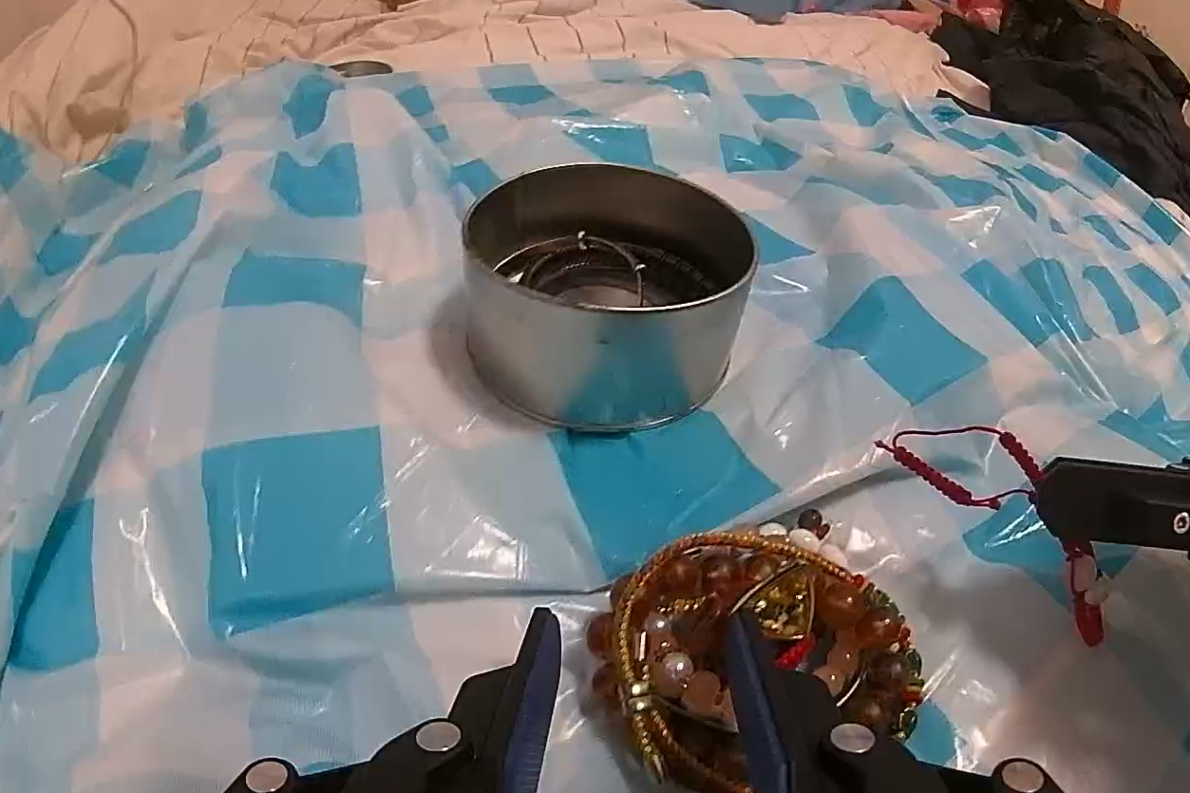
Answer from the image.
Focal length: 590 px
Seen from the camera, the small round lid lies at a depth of 0.45 meters.
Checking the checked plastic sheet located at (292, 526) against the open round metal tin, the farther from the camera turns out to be the open round metal tin.
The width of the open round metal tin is 0.09 meters.
